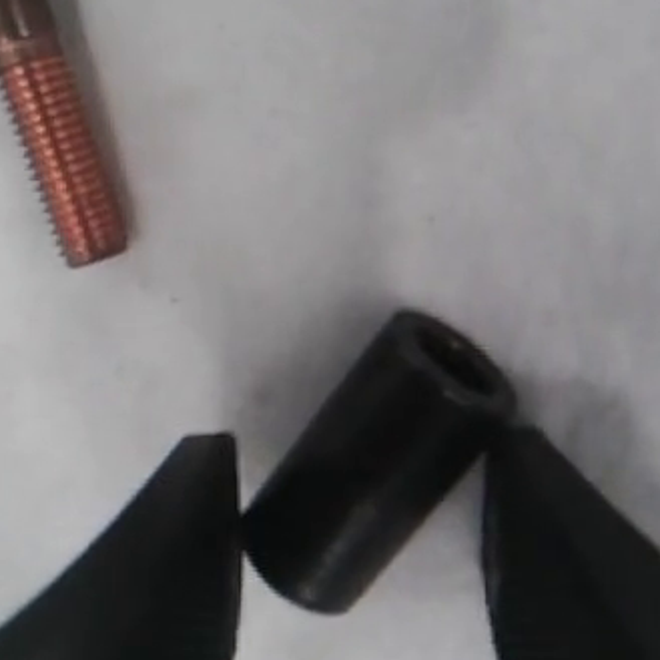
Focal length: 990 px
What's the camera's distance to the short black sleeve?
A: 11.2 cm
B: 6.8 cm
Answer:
A
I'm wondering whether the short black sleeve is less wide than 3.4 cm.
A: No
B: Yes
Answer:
B
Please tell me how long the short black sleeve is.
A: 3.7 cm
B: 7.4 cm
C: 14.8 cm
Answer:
A
